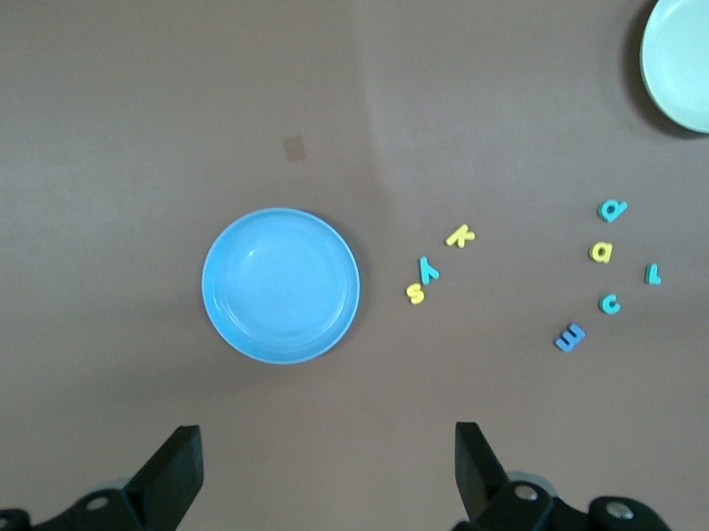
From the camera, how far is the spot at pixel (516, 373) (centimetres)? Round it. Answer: 59 centimetres.
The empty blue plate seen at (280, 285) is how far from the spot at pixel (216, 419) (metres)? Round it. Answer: 0.21 metres.
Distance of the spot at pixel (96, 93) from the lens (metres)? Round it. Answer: 0.53 metres.
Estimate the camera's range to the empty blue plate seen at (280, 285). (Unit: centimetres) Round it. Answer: 56 centimetres.
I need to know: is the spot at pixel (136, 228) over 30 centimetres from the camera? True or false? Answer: True.
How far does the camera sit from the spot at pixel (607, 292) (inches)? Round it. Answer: 23 inches.
